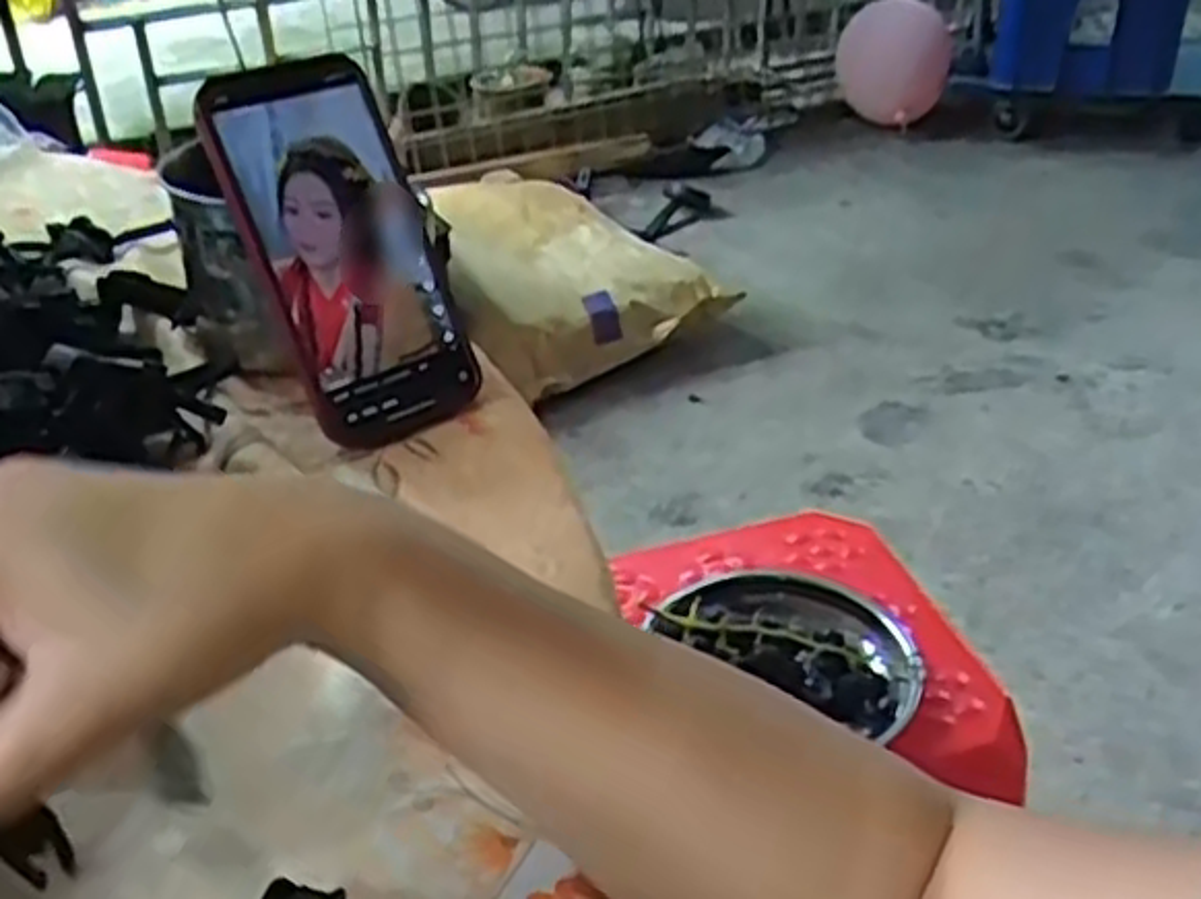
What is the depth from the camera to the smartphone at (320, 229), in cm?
49.9
